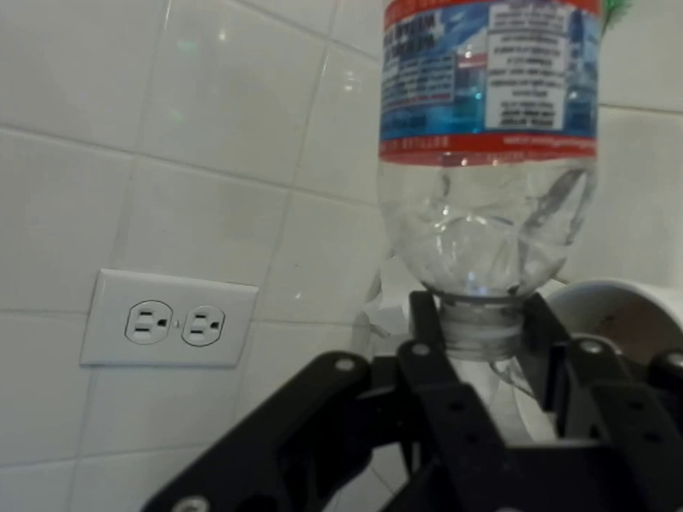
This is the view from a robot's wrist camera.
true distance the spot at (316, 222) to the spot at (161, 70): 15.1 centimetres.
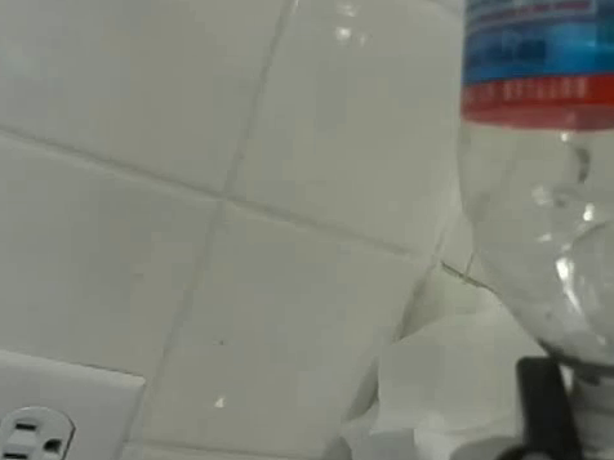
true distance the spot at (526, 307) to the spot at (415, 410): 25.1 centimetres.
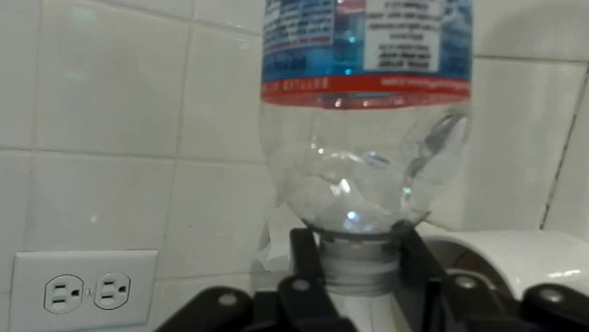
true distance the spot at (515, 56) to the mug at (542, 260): 13.8 centimetres.
